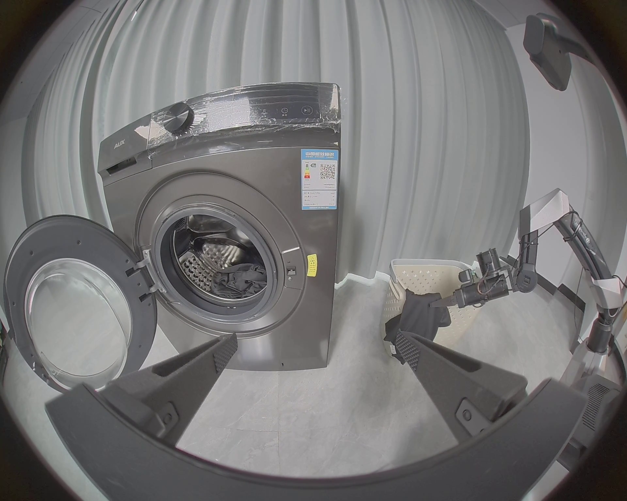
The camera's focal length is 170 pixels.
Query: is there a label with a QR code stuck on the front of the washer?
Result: Yes, there's a label with a QR code on its front.
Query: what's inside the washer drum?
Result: dark cloth
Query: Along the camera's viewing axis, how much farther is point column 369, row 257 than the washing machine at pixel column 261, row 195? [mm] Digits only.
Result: 750
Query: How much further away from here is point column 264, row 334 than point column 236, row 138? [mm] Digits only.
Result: 206
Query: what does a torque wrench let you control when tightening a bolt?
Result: the tightening torque
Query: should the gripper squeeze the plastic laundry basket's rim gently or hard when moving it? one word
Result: Gently
